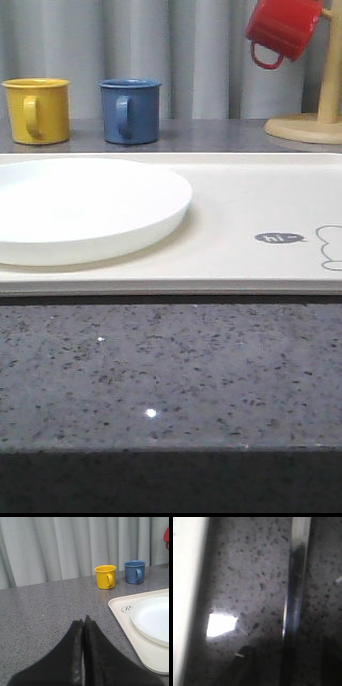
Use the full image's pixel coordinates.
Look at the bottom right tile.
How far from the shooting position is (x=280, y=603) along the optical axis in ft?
0.40

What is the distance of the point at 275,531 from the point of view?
0.390ft

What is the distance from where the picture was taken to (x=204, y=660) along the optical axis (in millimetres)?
129

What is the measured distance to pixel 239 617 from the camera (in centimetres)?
12.5

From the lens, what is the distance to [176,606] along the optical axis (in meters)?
0.13

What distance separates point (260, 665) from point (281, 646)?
1.4 cm

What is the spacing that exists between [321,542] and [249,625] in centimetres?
5.1

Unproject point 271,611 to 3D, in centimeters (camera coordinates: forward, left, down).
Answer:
(12.3, -0.7, 0.5)

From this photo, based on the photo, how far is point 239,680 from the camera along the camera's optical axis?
87mm

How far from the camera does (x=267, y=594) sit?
123 mm

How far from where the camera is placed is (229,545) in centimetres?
12.2

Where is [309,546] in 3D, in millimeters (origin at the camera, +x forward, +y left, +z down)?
(118, -24, -25)

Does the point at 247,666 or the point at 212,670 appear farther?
the point at 212,670

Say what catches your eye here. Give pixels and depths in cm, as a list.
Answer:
- slim shiny utensil handle (298,557): 11.8 cm

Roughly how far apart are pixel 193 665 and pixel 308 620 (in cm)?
5.9

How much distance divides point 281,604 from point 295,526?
37 millimetres

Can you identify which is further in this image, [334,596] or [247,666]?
[334,596]
